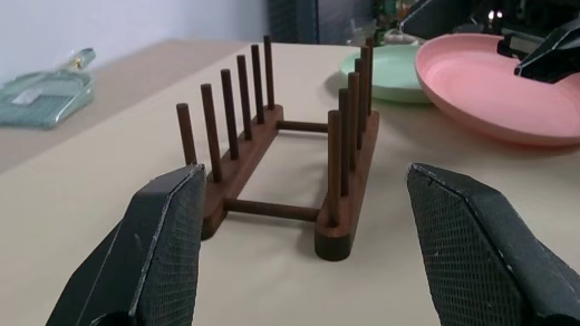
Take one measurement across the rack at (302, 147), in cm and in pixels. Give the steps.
Actual size: about 13.7 cm
Edges: (209, 145), (373, 150)
Size in the image = sqrt((373 - 209)^2 + (150 - 145)^2) = 164 px
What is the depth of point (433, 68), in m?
0.494
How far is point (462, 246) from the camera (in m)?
0.077
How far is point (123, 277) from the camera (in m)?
0.064
